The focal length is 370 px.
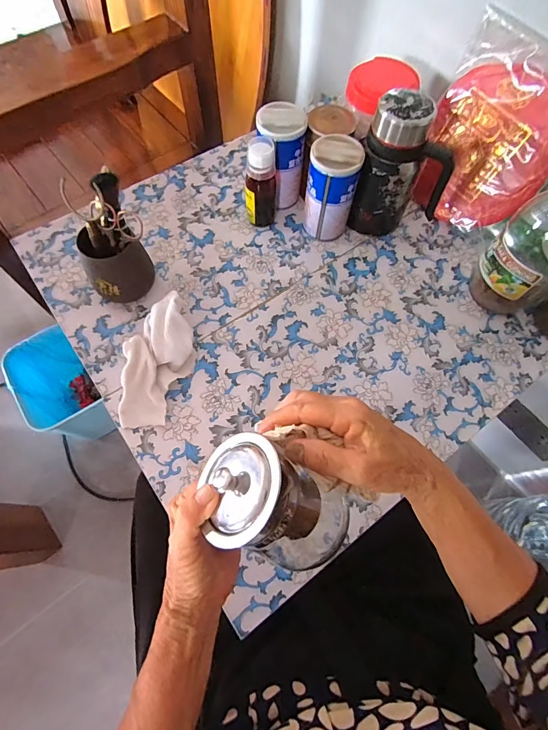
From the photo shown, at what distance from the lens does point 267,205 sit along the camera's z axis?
530 mm

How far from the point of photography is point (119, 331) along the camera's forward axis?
0.48m

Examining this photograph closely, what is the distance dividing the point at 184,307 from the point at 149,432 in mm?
170

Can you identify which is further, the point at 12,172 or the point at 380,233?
the point at 12,172

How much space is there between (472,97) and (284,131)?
0.811 ft

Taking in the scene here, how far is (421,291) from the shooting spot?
51.9cm

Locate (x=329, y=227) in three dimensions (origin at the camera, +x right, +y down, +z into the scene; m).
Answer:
(0.078, -0.193, 0.524)

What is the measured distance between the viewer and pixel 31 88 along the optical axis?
58.1cm

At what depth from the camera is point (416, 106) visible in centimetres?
41.8

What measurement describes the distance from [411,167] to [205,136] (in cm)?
47.4

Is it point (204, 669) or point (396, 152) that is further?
point (396, 152)

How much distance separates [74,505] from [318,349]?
77.1 centimetres

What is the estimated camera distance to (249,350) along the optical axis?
18.79 inches

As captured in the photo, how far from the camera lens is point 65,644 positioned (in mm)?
791

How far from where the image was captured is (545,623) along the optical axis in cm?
26.1

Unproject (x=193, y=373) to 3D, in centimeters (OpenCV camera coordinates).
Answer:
(-10.0, 1.0, 46.1)

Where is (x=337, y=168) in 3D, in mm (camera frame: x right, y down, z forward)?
(77, -237, 447)

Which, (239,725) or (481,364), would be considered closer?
(239,725)

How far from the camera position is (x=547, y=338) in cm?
49.5

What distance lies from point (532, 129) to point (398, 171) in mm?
162

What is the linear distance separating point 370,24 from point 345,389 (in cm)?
56.1

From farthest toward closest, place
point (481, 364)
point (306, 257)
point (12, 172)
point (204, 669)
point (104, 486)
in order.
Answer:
point (104, 486)
point (12, 172)
point (306, 257)
point (481, 364)
point (204, 669)

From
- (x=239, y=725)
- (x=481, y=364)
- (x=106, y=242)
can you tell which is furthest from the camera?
(x=481, y=364)
